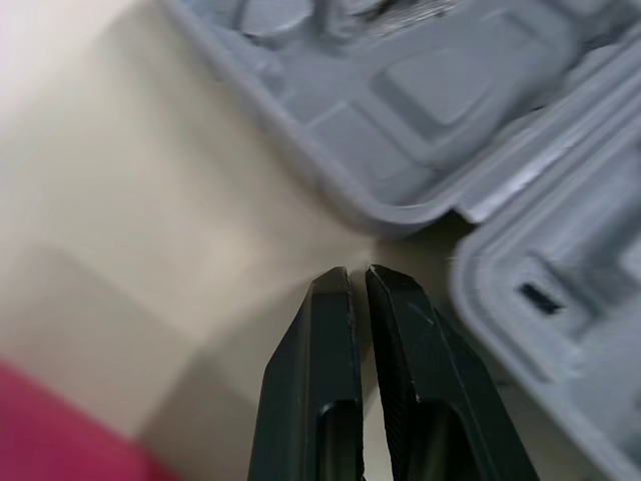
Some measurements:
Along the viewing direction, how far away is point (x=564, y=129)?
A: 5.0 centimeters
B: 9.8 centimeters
B
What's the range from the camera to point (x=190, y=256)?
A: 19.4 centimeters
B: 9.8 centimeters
B
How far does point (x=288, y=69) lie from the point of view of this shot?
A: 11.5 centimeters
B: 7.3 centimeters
A
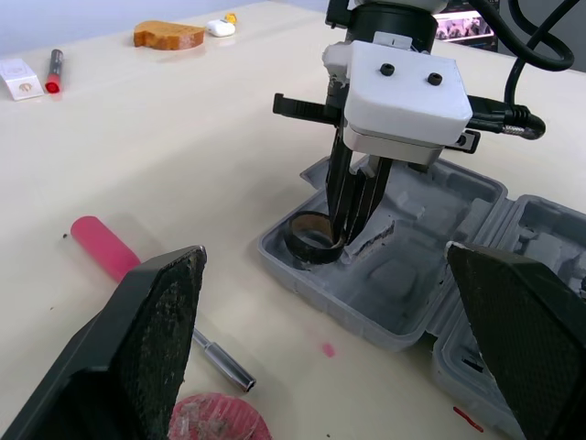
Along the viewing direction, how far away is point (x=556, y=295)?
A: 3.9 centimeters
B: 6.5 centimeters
B
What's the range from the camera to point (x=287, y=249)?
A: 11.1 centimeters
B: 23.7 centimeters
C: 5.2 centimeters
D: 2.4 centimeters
B
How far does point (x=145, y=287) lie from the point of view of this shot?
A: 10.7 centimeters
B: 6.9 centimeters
B
